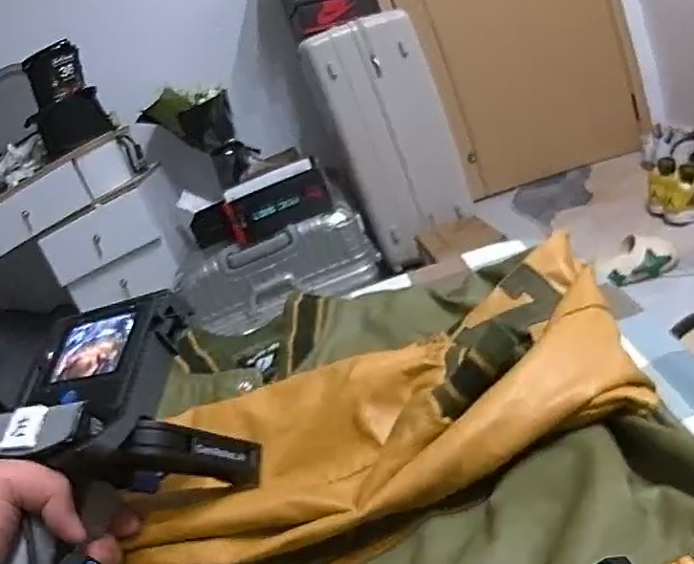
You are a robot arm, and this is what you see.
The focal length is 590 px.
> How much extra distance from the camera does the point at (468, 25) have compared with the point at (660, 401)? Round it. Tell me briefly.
166 centimeters farther.
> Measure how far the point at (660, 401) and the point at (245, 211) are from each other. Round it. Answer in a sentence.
I get 119 centimeters.
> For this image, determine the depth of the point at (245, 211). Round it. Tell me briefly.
139 centimeters or so.
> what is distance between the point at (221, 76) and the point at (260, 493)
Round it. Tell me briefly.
Best guess: 185 centimeters.
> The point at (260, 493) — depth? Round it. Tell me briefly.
Estimated at 32 centimeters.
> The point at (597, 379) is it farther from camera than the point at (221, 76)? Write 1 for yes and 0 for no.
0
